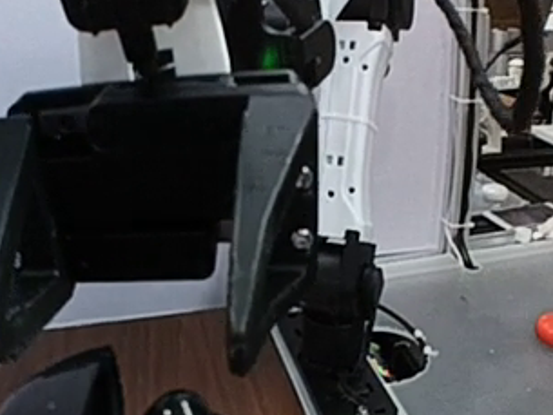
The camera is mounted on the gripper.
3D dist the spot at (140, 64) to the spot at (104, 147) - 0.032 metres
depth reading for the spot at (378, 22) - 0.513 metres
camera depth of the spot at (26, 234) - 0.177 metres
